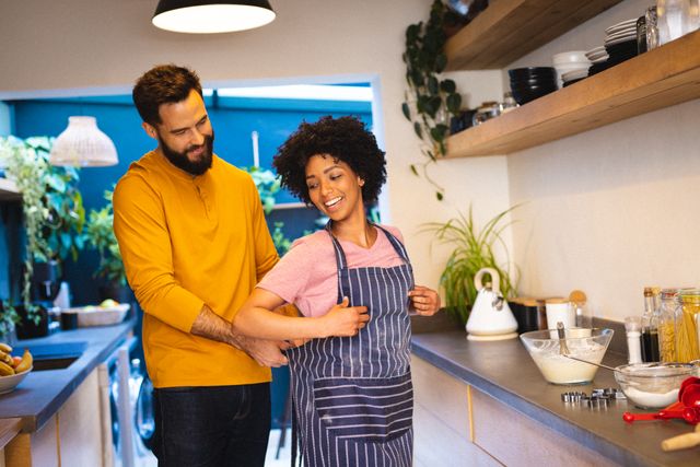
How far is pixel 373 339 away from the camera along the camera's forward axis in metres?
2.22

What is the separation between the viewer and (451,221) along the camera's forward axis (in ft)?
12.8

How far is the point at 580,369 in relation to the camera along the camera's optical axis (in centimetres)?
238

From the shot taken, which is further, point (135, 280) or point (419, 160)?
point (419, 160)

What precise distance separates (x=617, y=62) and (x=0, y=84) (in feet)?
8.36

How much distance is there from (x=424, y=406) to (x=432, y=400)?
12cm

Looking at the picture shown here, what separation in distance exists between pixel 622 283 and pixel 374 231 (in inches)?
41.7

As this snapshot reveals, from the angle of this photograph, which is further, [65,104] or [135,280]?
[65,104]

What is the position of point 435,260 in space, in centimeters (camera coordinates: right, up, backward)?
(37, -12, -390)

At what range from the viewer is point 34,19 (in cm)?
373

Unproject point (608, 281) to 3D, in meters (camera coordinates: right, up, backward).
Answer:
(0.88, -0.16, -3.11)

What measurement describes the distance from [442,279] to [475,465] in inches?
45.2

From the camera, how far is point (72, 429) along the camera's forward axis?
3.30m

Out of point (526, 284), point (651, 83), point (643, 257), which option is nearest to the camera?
point (651, 83)

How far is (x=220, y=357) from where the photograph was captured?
247 centimetres

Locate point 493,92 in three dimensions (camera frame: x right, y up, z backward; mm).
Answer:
(620, 608, -3934)

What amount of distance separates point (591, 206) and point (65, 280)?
192 inches

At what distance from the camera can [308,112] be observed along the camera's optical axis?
7.57 metres

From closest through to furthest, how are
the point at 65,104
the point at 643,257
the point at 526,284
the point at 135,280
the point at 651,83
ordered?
the point at 651,83, the point at 135,280, the point at 643,257, the point at 526,284, the point at 65,104

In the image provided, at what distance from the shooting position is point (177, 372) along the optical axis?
2.46 meters

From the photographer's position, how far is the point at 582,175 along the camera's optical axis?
10.7 ft

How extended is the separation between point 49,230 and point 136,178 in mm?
3780

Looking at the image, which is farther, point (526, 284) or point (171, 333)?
point (526, 284)
